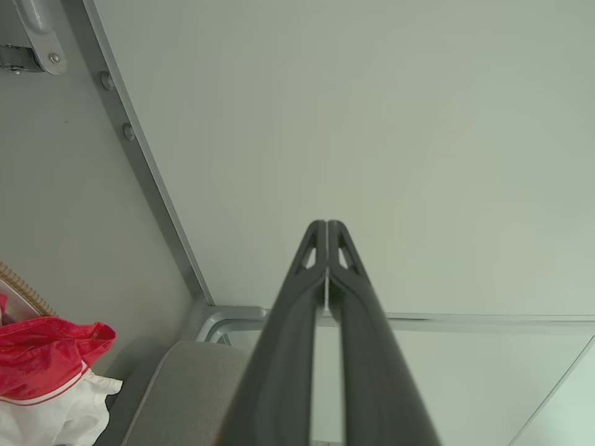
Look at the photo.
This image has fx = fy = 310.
Order the point at (29,194) and the point at (95,404) by distance to the camera: which is closest?
Answer:
The point at (95,404)
I'm trying to tell which is farther from the camera, the point at (533,365) or the point at (320,199).
Answer:
The point at (533,365)
What is the depth value of the point at (572,300)? No need to be exact.
Answer:
Approx. 730 millimeters
What distance separates the point at (95,404) from the point at (572,300)? No need to be exact.
Answer:
Approx. 1046 millimeters
When you look at this photo, can you tell me which of the two, the point at (52,280) or the point at (232,300), is positioned farther away from the camera that took it?
Answer:
The point at (232,300)
What's the 3D distance the point at (533,365) to the point at (320,199)? No need to be exact.
Answer:
Approx. 923 millimeters
